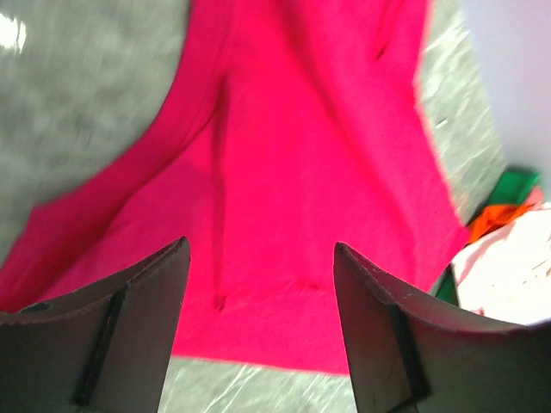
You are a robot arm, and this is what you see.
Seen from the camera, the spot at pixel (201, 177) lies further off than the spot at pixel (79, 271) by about 0.030 m.
